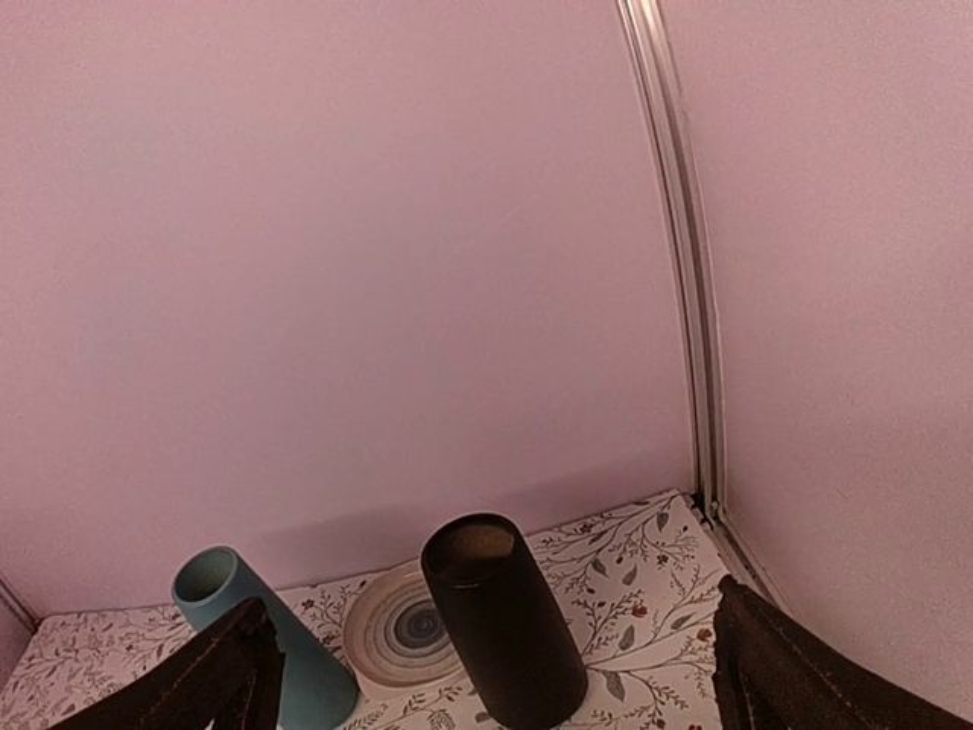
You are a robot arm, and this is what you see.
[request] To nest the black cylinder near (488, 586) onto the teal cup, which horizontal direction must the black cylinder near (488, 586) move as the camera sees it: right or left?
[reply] Left
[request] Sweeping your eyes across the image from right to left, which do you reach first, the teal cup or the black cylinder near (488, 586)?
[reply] The black cylinder
